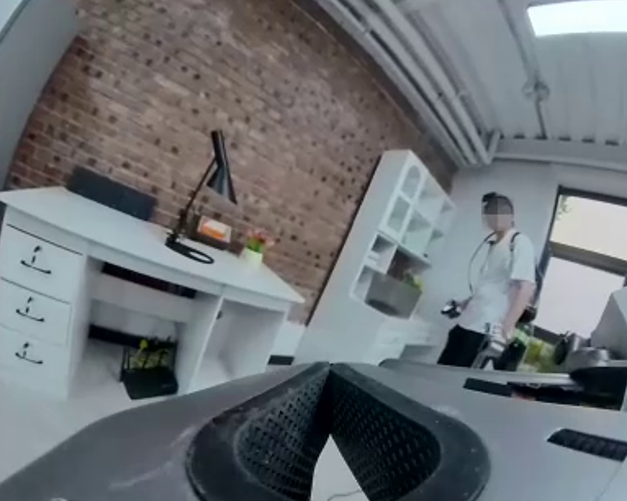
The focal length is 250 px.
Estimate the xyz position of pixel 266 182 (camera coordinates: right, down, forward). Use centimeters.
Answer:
(-28.8, -41.0, 145.2)

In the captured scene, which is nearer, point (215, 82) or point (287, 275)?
point (215, 82)

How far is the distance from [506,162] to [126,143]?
321.5 centimetres

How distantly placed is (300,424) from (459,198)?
289.6 centimetres

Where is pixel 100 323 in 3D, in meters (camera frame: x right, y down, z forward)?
(-1.116, 0.387, 1.058)

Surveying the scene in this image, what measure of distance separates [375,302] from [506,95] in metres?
2.127

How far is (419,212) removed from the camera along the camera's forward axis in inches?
72.19

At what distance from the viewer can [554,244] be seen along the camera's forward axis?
1.789 meters

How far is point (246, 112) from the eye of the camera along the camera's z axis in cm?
126.9

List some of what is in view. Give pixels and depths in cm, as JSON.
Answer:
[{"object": "lamp", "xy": [221, 177], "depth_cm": 91.7}]

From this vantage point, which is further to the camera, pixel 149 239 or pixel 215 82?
pixel 215 82

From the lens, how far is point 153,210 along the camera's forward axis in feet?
3.696

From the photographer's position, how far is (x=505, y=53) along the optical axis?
1.231 meters

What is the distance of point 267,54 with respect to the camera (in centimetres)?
121.9

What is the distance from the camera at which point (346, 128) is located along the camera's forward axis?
1645 mm

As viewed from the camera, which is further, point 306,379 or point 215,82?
point 215,82

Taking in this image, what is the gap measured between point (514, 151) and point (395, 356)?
2350 mm

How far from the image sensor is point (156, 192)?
1.142m
